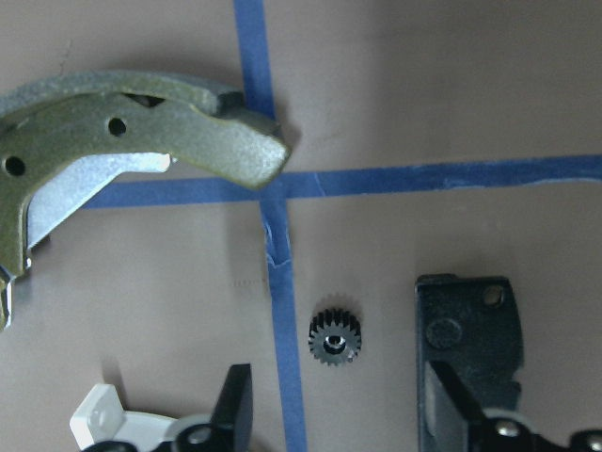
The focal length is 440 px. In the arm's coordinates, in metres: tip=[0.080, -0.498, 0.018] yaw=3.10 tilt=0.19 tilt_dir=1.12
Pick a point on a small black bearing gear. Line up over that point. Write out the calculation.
Small black bearing gear: pixel (335, 336)
Going straight down, the gripper lands at: (337, 357)
Error right in the picture ~ -0.001 m
Error up in the picture ~ 0.007 m
Picture right, in the arm's axes = (cos(yaw), sin(yaw)) = (cos(3.10), sin(3.10)) = (-0.999, 0.042)
Picture up, in the arm's axes = (-sin(yaw), cos(yaw)) = (-0.042, -0.999)
Move = error right * picture right + error up * picture up = -0.001 * (-0.999, 0.042) + 0.007 * (-0.042, -0.999) = (0.001, -0.007) m
New position = tip + move = (0.080, -0.498) + (0.001, -0.007) = (0.081, -0.505) m
Distance to move = sqrt(0.001**2 + (-0.007)**2) = 0.007 m
Lined up to begin with (within 0.02 m)? 0.007 < 0.02, so yes
